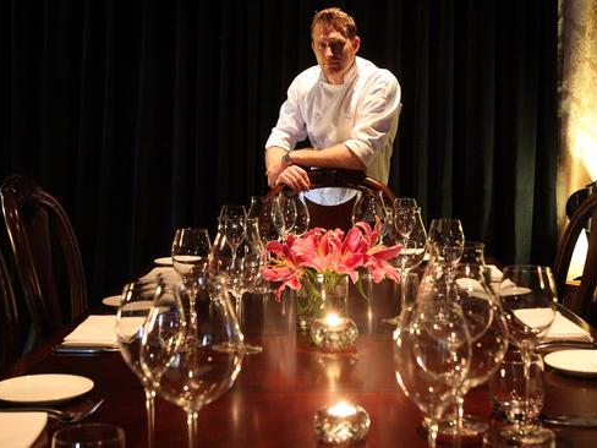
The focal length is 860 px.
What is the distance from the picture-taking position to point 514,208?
400 cm

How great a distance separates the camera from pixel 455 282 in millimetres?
1190

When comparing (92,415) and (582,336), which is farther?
(582,336)

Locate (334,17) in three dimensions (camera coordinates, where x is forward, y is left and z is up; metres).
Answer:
(3.49, -0.15, 0.84)

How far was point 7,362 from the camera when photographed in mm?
1628

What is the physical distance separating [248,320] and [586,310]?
0.81 metres

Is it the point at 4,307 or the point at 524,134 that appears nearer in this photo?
the point at 4,307

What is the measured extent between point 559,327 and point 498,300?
53cm

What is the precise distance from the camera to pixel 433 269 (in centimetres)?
113

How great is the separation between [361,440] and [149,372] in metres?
0.27

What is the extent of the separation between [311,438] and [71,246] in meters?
1.38

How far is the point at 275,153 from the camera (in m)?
3.66

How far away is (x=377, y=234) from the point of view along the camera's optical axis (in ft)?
5.03

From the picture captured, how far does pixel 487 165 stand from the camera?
3968mm

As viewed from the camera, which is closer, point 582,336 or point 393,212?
point 582,336

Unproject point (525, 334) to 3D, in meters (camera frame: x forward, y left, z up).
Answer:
(1.16, -0.31, -0.15)

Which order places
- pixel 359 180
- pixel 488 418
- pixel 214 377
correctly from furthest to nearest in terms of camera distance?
pixel 359 180 > pixel 488 418 > pixel 214 377

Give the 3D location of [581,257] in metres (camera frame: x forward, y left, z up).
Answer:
(3.89, -1.30, -0.15)

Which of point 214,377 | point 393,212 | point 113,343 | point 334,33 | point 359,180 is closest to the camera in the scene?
point 214,377

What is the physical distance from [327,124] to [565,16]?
1258 millimetres

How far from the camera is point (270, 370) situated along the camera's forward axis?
51.9 inches

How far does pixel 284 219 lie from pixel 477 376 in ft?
4.42

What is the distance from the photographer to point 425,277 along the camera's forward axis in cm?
111
